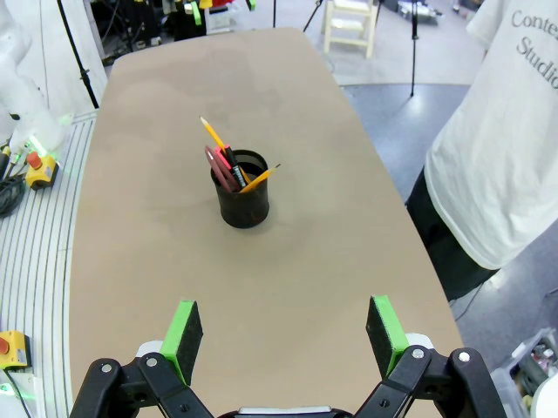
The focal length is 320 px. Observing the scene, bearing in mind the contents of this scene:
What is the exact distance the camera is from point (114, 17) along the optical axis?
2.586 m

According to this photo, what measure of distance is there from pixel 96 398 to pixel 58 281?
683 millimetres

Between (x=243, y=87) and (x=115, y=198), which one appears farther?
(x=243, y=87)

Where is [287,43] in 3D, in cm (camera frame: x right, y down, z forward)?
(2.1, -51.0, 83.2)

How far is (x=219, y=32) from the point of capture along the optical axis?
2646 millimetres

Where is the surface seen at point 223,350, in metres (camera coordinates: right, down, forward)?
(-0.078, 0.182, 0.408)

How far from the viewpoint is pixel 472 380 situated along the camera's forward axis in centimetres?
7.3

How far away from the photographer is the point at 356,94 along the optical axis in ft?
7.324

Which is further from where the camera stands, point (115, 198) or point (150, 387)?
point (115, 198)

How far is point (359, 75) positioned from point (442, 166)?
205.4cm

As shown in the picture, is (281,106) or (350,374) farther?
(281,106)

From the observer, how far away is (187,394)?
0.080 meters

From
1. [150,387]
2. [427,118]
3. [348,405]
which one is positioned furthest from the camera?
[427,118]

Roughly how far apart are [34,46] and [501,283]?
2859mm

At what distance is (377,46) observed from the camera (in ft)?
8.762

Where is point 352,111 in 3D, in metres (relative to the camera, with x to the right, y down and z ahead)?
(0.163, -0.241, 0.672)

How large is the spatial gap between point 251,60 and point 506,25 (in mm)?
629

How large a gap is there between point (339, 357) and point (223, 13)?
3.409 m

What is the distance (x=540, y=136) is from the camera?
14.92 inches

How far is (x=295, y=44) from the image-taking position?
32.79 inches

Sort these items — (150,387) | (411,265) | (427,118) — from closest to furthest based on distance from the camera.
(150,387)
(411,265)
(427,118)

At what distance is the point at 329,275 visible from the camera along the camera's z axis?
470 mm

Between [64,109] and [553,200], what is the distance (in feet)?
7.273
